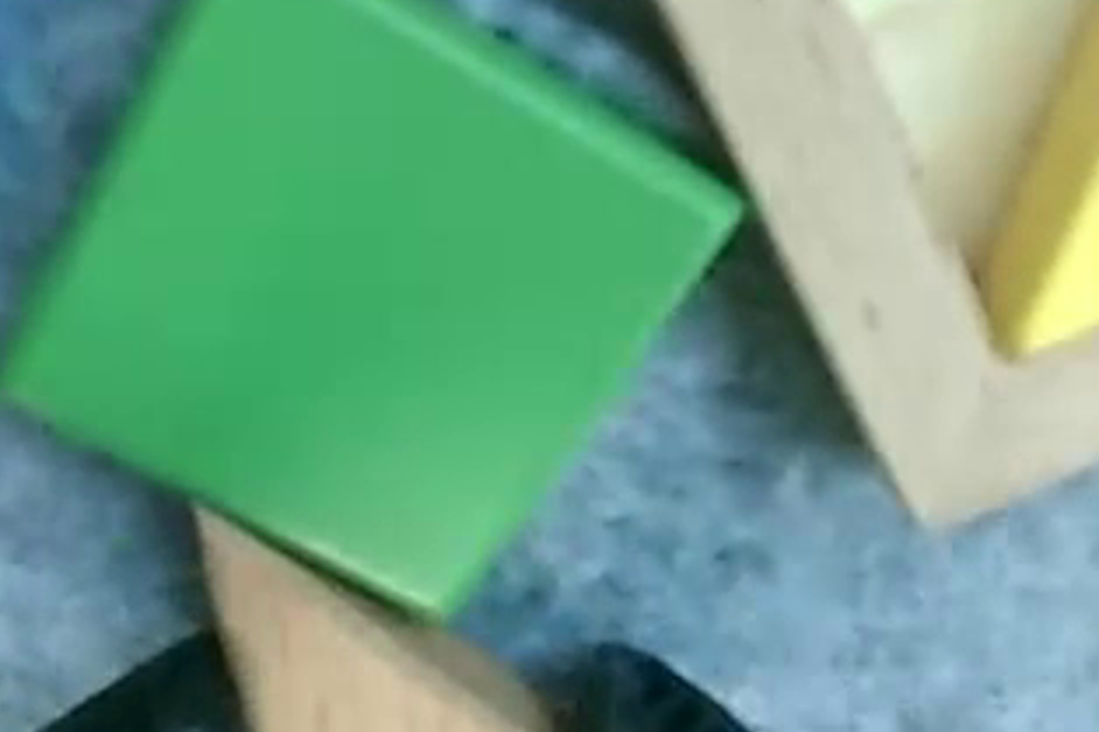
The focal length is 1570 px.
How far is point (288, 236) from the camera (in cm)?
9.5
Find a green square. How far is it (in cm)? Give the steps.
Position in the image: (362, 271)
Opposite edges: (120, 144), (594, 415)
Size in pixels = sqrt((594 - 120)**2 + (415 - 144)**2) = 546 px
Actual size ~ 3.4 cm
Distance from the camera = focal length * actual size / size in pixels = 1570 * 3.4 / 546 = 9.8 cm
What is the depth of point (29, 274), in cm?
10.6
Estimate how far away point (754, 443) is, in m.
0.111
